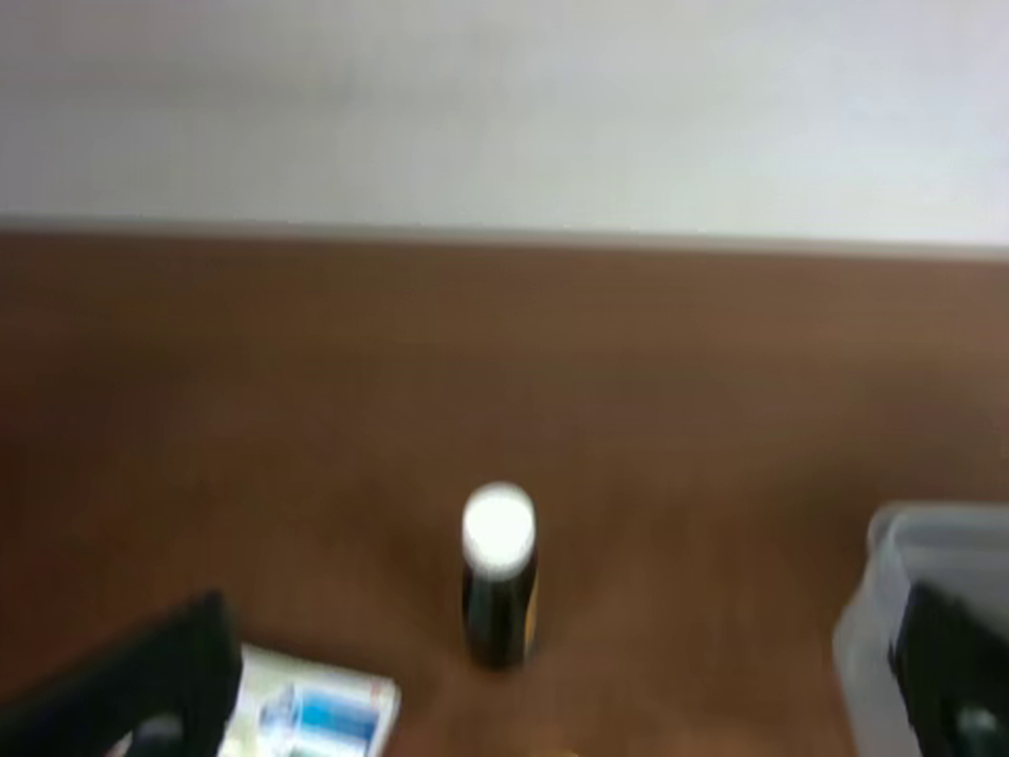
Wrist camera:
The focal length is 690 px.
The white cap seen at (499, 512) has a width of 2.9 cm.
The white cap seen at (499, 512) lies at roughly 28.4 cm from the camera.
